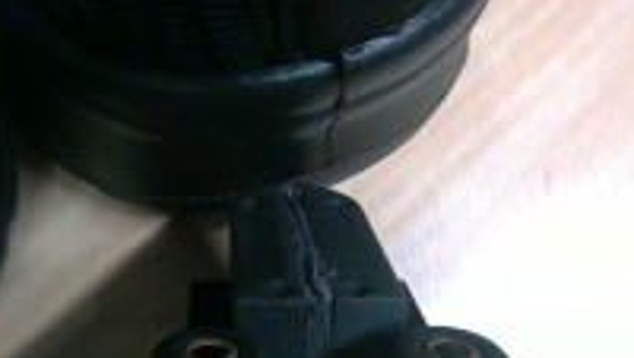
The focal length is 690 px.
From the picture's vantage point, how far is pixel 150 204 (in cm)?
11.4

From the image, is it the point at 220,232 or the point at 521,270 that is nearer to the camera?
the point at 220,232

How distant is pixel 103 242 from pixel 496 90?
79mm

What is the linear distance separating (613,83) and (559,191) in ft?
0.09

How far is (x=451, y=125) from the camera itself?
0.440ft

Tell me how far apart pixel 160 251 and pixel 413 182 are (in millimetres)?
48

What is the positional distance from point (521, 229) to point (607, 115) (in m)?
0.03

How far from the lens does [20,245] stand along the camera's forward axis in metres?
0.11

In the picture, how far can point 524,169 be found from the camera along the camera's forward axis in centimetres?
13.4

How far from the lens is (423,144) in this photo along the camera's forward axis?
13.2 centimetres

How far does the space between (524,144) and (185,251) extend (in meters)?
0.07

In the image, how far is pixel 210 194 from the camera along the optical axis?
99mm

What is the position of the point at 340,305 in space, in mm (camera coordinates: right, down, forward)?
(2, 14, 77)

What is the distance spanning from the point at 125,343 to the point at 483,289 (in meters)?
0.06

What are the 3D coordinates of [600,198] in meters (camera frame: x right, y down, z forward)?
(0.052, 0.004, 0.135)

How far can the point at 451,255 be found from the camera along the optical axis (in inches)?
4.96

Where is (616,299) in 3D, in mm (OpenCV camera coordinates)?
(53, 22, 129)

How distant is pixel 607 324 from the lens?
0.13 metres

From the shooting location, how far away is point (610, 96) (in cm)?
14.2
